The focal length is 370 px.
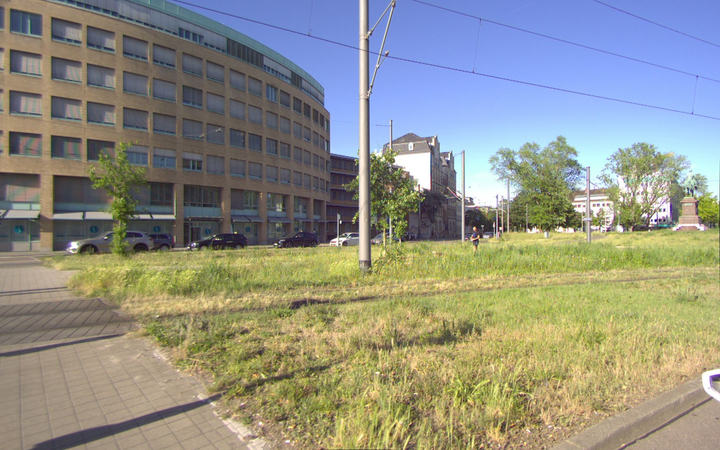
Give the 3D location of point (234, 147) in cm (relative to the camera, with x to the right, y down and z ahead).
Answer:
(-1579, -950, 4539)

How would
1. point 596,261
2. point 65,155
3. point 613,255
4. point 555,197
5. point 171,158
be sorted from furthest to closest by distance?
1. point 555,197
2. point 171,158
3. point 65,155
4. point 613,255
5. point 596,261

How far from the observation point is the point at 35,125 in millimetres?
33422

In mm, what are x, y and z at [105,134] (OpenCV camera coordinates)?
(-25234, -8837, 36237)

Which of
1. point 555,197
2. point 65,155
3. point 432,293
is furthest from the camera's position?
point 555,197

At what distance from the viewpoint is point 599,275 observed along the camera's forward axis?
36.4 ft

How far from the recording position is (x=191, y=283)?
898 centimetres

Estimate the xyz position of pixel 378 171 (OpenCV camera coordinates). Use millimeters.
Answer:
(655, -2243, 15295)

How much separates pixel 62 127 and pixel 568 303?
43.3 metres

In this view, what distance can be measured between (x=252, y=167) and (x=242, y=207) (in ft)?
16.9

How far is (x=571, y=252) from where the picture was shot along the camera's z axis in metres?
15.7

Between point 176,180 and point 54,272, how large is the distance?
31788 millimetres

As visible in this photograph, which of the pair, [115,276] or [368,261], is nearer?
[115,276]

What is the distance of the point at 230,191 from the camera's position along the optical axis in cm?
4566

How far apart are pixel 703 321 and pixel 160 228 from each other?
4386 centimetres

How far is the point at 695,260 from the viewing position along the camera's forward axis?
52.3 ft

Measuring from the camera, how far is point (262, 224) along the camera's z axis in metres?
48.8

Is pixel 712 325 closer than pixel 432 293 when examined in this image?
Yes

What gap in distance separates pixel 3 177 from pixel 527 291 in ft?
144

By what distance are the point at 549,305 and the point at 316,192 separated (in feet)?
183

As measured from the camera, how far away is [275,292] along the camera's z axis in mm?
8021

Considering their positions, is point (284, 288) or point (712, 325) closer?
point (712, 325)

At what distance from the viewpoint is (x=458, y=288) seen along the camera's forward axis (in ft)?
26.6
